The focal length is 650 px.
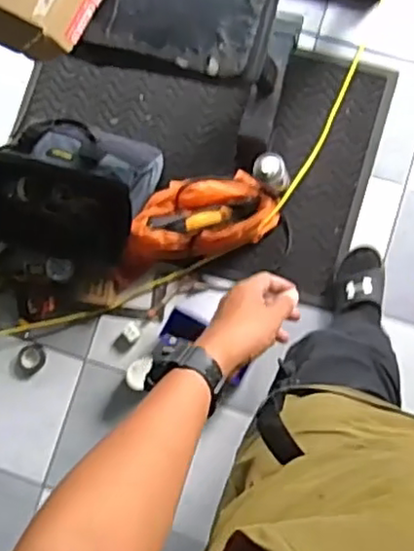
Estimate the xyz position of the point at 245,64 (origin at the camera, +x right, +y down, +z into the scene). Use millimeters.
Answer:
(68, -362, 1076)

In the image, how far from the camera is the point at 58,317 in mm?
1573

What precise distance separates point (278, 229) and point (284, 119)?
26.2cm

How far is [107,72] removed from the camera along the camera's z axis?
155.0cm

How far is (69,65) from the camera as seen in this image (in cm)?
159.6

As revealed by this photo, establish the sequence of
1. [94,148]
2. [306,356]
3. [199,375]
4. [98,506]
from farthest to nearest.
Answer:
1. [94,148]
2. [306,356]
3. [199,375]
4. [98,506]

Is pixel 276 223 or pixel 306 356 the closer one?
pixel 306 356

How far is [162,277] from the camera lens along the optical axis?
5.022ft

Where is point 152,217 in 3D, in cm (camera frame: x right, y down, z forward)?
(-11.9, -13.4, 146.9)

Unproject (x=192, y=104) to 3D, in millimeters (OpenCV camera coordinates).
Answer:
(-33, -414, 1535)

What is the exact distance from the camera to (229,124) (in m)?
1.548

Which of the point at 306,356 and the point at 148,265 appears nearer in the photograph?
the point at 306,356

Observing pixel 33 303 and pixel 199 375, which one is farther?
pixel 33 303

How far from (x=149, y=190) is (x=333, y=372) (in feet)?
2.841

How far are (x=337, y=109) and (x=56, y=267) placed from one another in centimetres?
74.4

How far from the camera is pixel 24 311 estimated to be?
5.177 feet

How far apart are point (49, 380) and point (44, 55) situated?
0.784m

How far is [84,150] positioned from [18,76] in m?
0.437

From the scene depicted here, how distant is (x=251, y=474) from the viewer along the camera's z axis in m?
0.559

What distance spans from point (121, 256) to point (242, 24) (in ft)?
2.022

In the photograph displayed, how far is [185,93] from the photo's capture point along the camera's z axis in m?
1.526

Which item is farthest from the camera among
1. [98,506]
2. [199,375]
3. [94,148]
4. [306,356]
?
[94,148]

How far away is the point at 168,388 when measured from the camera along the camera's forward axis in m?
0.549
